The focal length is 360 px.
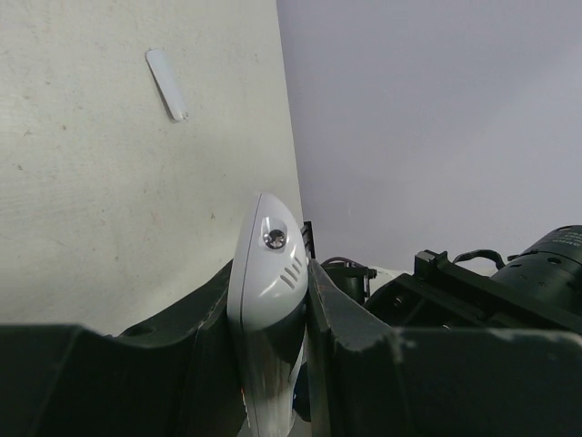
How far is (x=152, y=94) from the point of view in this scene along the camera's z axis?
297 millimetres

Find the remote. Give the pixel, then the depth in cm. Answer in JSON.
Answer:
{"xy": [268, 291], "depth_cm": 8.9}

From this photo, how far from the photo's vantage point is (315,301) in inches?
3.78

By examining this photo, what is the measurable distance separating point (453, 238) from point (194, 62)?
0.62 metres

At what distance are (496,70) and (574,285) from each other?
0.64 meters

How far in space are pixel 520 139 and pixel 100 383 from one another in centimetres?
82.5

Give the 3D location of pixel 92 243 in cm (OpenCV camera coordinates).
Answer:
(-12.5, 1.3, 22.5)

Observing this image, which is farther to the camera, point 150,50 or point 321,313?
point 150,50

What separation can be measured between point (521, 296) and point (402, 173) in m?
0.62

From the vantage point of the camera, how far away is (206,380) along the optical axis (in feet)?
0.24

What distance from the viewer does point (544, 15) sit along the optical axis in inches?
25.41

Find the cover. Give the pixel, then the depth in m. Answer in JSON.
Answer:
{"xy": [165, 84], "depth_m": 0.313}

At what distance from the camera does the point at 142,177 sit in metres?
0.28

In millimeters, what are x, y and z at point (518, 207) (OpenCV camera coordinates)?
(464, -31, 715)

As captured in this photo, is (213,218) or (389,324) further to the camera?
(213,218)

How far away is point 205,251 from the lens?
364 mm

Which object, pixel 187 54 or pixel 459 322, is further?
pixel 187 54

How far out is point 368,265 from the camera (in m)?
0.81

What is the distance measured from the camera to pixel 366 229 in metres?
0.80
